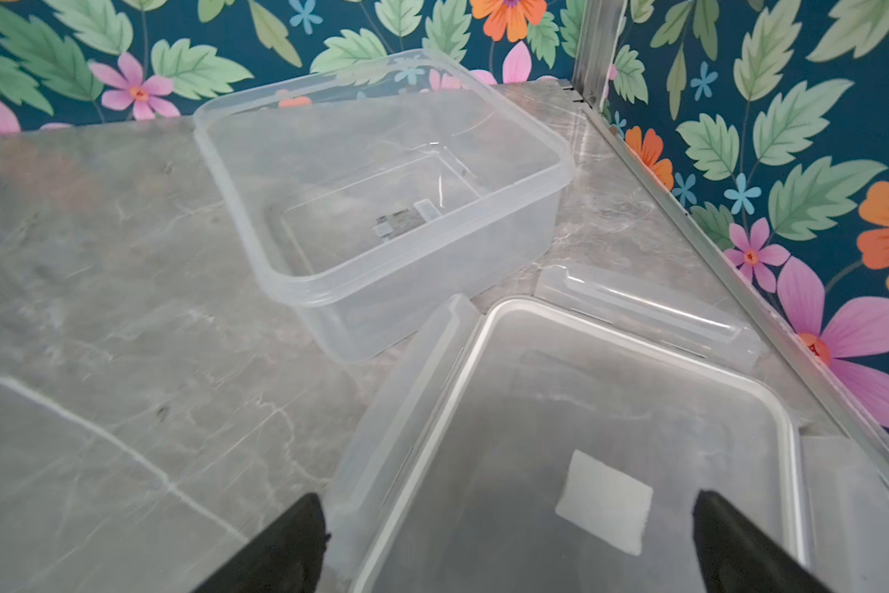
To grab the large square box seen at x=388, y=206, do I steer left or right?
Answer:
Left.
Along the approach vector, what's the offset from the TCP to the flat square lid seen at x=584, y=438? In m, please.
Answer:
About 0.079 meters.
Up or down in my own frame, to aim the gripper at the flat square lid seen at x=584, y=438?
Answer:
Down.
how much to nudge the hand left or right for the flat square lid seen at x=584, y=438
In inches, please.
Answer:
Right 1.7 inches.
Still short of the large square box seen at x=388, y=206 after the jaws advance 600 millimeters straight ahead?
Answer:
No.
